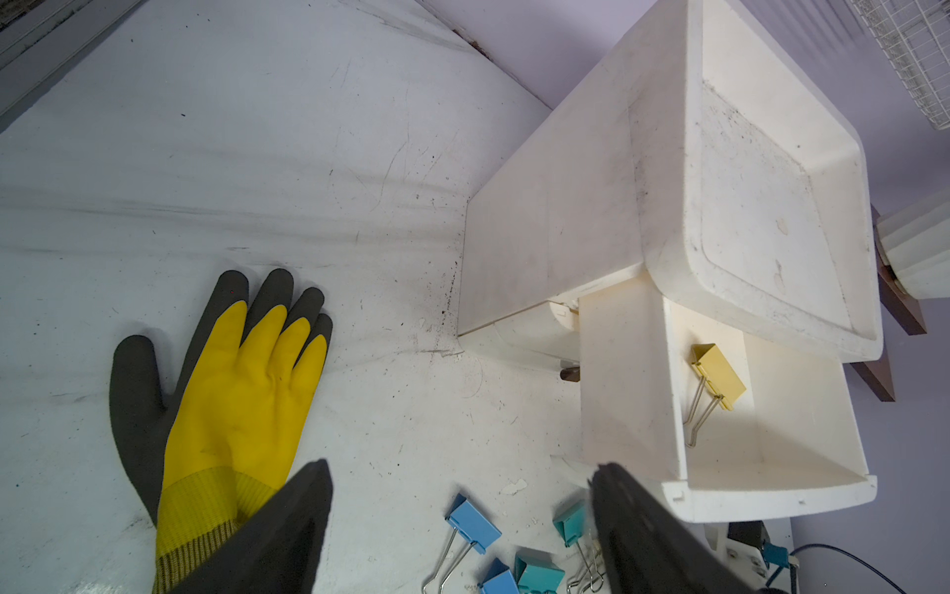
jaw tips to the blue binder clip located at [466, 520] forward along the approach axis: 12.9 cm
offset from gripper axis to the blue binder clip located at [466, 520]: left by 0.1 cm, then down by 23.6 cm
